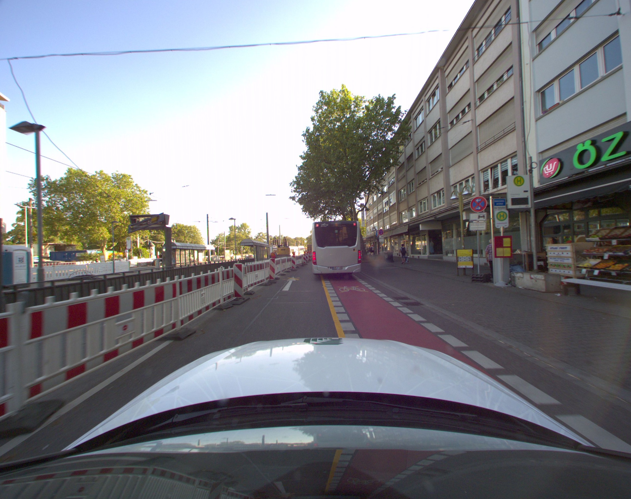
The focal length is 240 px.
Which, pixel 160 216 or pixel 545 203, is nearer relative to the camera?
pixel 545 203

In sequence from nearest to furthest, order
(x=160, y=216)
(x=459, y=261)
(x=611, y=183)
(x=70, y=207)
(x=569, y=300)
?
(x=569, y=300) < (x=611, y=183) < (x=160, y=216) < (x=459, y=261) < (x=70, y=207)

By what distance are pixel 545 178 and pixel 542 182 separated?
0.15 metres

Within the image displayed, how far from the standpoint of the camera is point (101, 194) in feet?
124

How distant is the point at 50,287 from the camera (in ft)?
17.8

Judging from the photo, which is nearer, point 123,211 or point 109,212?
point 109,212

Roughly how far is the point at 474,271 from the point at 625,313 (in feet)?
25.6

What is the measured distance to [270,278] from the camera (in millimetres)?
11800

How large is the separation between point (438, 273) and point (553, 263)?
4363 millimetres

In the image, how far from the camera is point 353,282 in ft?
36.5

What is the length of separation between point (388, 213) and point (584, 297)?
29990mm

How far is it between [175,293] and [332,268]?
26.3 feet

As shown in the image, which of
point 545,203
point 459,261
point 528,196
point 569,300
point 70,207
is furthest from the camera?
point 70,207

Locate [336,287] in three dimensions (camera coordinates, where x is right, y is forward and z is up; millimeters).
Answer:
(692, 9694, -1597)

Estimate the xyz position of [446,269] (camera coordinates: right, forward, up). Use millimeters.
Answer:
(7442, 13922, -1248)

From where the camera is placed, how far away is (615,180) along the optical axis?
20.5 ft

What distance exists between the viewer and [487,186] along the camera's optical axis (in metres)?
14.9

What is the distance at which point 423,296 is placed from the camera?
7496mm

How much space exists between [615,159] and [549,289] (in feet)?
12.9

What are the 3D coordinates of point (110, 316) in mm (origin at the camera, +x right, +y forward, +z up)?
(-2723, 3075, -879)

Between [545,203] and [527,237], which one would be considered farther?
[527,237]

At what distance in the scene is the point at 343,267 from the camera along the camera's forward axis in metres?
11.8

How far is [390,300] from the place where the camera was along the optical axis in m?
7.11
